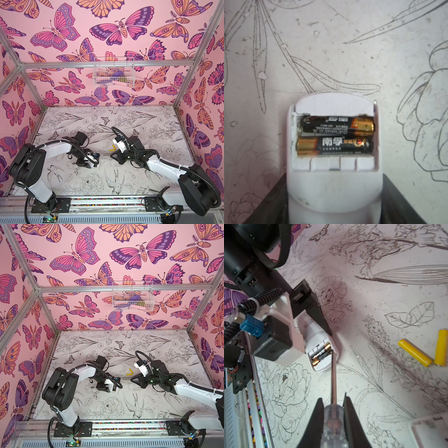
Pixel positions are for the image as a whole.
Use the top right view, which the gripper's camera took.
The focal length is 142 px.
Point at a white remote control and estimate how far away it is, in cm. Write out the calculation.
Location: (334, 188)
Opposite edges: (286, 161), (382, 161)
Size in the image = 382 - 286 = 96 px
Physical size ≈ 5.4 cm
Depth = focal length * physical size / size in the image = 142 * 5.4 / 96 = 8.0 cm
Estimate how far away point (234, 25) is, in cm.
9.9
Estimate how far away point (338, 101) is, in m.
0.084
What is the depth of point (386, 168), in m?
0.102
